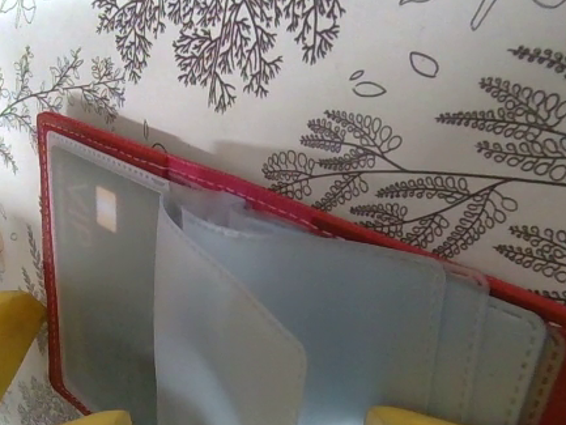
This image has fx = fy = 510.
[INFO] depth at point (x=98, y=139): 14.3 cm
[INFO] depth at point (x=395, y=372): 8.8 cm
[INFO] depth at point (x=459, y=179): 8.3 cm
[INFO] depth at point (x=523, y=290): 7.9 cm
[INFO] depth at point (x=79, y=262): 14.9 cm
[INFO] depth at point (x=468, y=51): 7.9 cm
